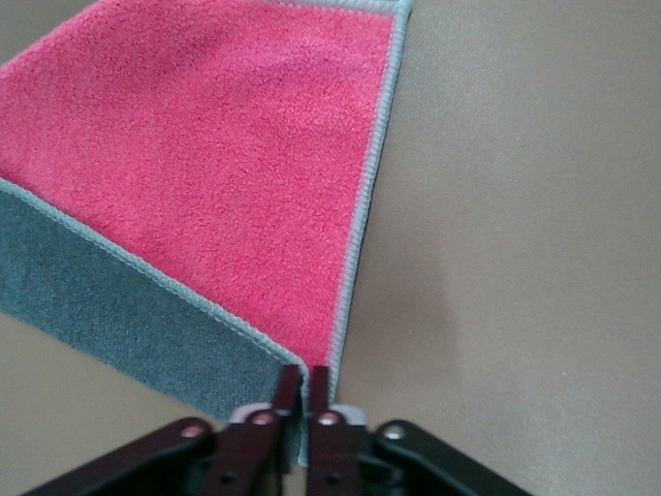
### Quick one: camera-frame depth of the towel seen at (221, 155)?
about 18.0cm

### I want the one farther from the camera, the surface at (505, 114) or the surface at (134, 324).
the surface at (134, 324)

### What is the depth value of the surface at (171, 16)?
about 18.1cm

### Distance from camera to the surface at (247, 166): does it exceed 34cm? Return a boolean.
false

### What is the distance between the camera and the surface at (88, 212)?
about 19.5cm

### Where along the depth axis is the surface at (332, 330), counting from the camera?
about 16.7cm

